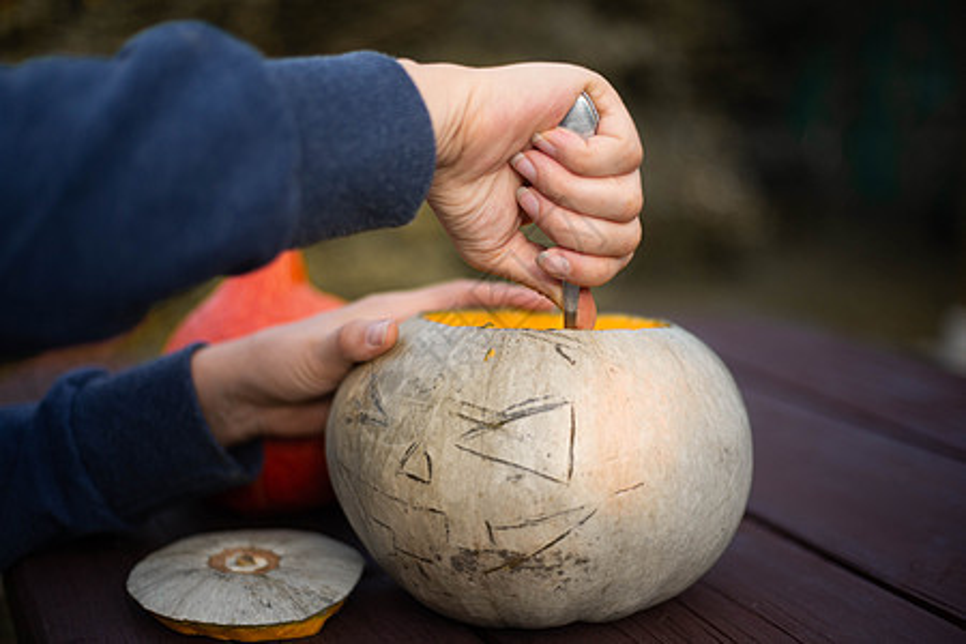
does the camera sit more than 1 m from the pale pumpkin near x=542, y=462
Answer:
nope
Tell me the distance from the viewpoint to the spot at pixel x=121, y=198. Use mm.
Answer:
579 mm
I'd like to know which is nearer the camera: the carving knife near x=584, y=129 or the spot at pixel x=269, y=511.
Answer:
the carving knife near x=584, y=129
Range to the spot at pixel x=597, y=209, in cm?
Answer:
69.9 cm
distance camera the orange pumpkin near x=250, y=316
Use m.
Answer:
0.896 m
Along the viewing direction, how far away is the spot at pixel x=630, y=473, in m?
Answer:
0.647 m
